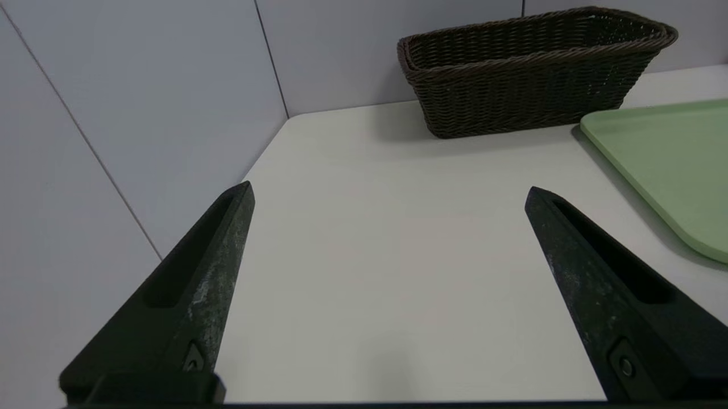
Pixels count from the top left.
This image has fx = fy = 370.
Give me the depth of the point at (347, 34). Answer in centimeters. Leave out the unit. 58.2
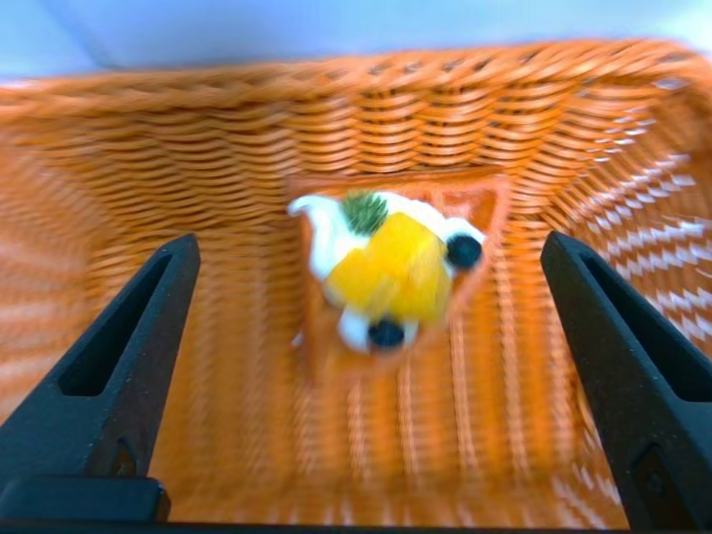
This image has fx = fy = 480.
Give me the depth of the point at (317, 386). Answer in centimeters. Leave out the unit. 22.6
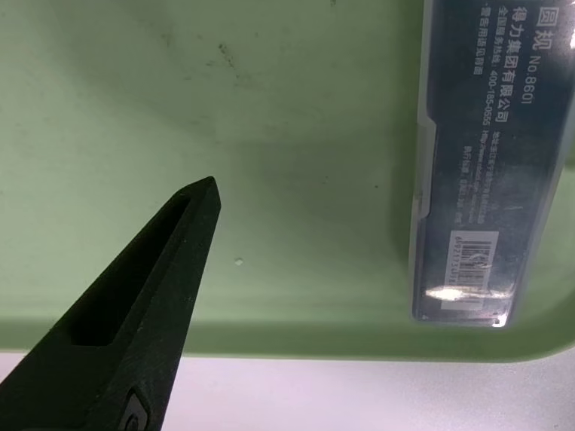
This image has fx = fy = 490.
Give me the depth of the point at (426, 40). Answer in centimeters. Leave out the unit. 9.8
